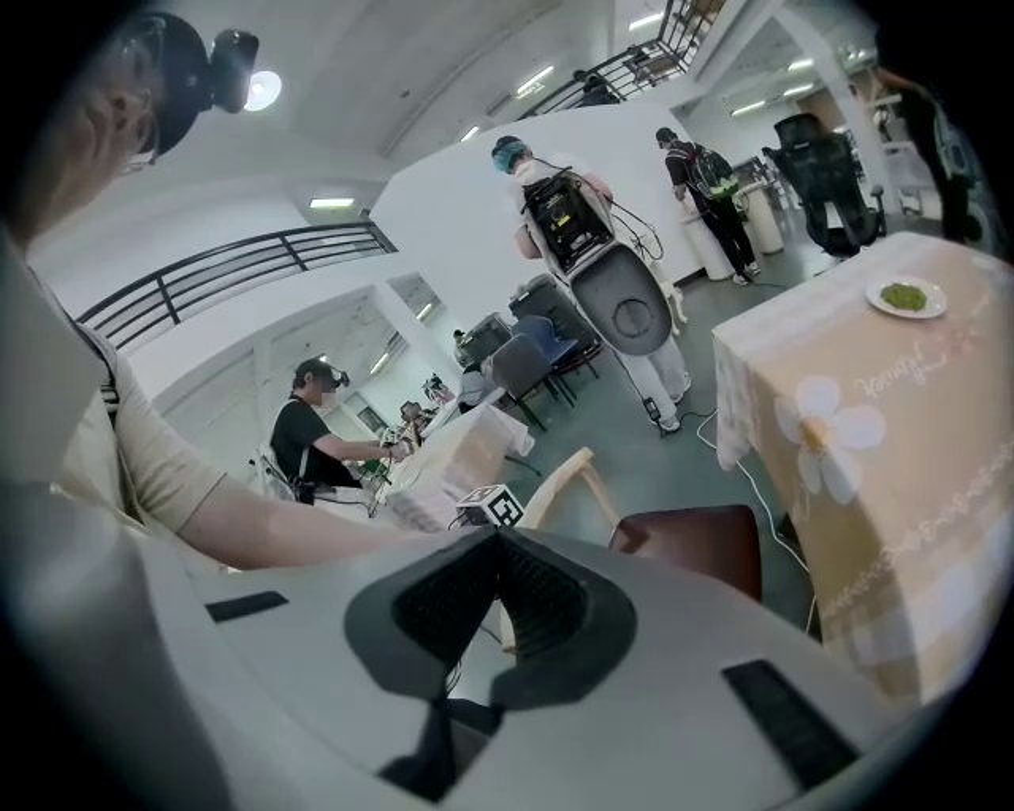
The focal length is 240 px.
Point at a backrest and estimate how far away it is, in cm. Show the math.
Pixel: (518, 365)
Endpoints: (496, 383), (537, 350)
Size in pixels = sqrt((537 - 496)^2 + (383 - 350)^2) = 53 px
Actual size ≈ 37.7 cm
Depth = focal length * actual size / size in pixels = 240 * 37.7 / 53 = 170.7 cm
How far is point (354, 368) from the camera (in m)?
4.217
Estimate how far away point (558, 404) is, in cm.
219.9
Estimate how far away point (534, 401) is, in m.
2.584
